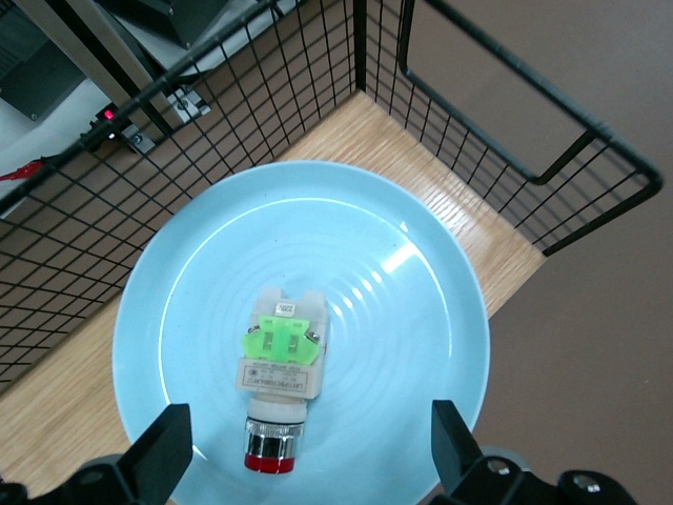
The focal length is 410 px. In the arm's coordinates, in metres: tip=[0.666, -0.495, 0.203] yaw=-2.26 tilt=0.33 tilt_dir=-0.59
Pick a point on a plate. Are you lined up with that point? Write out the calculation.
Plate: at (401, 317)
Going straight down, the gripper lands at: (323, 399)
Error right in the picture: about 0.042 m
Error up in the picture: about 0.041 m
Picture right, in the arm's axes = (cos(yaw), sin(yaw)) = (cos(-2.26), sin(-2.26)) = (-0.636, -0.772)
Picture up, in the arm's axes = (-sin(yaw), cos(yaw)) = (0.772, -0.636)
Move = error right * picture right + error up * picture up = 0.042 * (-0.636, -0.772) + 0.041 * (0.772, -0.636) = (0.005, -0.059) m
Goal = tip + move = (0.666, -0.495) + (0.005, -0.059) = (0.671, -0.554) m
Length of the move = sqrt(0.005^2 + (-0.059)^2) = 0.059 m
Lined up (within 0.02 m)? 0.059 >= 0.02, so no
